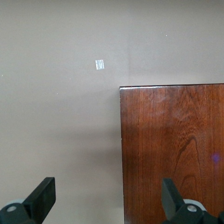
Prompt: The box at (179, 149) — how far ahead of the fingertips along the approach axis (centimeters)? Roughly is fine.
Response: ~23 cm

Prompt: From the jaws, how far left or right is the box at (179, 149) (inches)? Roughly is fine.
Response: right by 6 in

